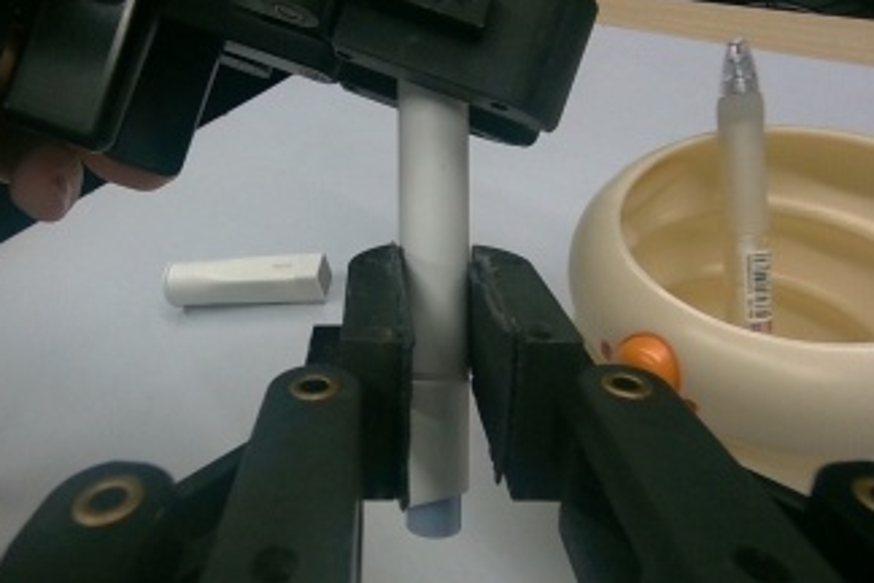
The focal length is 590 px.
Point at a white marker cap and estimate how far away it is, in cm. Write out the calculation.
Location: (246, 279)
Endpoints: (165, 282), (330, 278)
Apparent size = sqrt((330 - 165)^2 + (282 - 278)^2) = 165 px
Actual size: about 8.9 cm
Distance = focal length * actual size / apparent size = 590 * 8.9 / 165 = 31.8 cm
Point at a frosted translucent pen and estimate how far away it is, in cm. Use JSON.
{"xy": [748, 182], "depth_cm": 16.0}
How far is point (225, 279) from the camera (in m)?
0.30
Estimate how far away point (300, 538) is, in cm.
4.9
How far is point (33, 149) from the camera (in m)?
0.13
